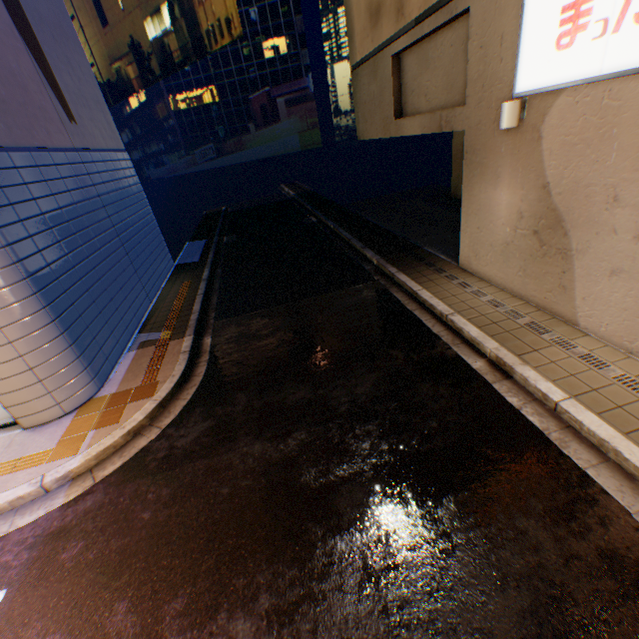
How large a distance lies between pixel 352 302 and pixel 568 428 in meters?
5.29

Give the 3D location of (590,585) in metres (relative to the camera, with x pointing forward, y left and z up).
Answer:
(2.93, -2.48, -2.44)

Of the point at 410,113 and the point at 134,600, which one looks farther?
the point at 410,113

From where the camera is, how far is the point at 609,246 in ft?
15.9

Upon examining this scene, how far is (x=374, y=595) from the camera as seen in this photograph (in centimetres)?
314

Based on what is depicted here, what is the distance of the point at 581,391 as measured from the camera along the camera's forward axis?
4527 millimetres

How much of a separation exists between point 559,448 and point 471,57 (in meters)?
7.38

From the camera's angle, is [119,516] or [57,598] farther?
[119,516]

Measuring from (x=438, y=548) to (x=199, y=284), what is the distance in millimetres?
10349

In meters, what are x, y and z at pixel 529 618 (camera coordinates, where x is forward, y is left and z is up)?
(2.81, -1.85, -2.63)

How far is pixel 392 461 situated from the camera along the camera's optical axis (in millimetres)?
4336

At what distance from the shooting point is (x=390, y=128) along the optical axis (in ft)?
34.7

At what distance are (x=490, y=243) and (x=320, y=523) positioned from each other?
22.2 ft

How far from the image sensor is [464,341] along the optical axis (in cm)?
625

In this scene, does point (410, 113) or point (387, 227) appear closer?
point (410, 113)

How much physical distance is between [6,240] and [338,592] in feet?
22.7

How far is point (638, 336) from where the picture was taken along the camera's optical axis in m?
4.78

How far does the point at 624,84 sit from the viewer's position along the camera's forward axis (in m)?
4.15

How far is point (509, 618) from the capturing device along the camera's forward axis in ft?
9.30

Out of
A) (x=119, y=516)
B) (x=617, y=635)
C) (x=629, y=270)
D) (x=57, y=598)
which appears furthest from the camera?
(x=629, y=270)

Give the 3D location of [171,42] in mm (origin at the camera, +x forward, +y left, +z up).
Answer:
(26062, 12095, 22601)

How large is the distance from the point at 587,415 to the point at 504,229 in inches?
164

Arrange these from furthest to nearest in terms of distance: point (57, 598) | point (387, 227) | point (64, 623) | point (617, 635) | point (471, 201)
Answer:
point (387, 227)
point (471, 201)
point (57, 598)
point (64, 623)
point (617, 635)
